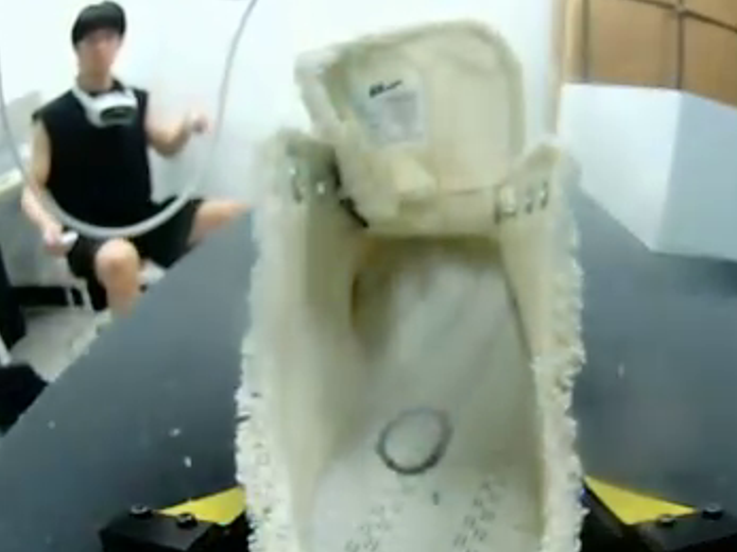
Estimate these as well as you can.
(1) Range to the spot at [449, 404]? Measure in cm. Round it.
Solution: 14 cm
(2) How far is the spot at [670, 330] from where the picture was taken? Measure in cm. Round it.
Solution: 21 cm
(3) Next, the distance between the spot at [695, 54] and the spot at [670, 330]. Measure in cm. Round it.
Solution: 148 cm
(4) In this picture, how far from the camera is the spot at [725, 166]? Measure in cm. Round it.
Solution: 29 cm
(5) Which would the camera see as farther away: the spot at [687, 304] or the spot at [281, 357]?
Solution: the spot at [687, 304]
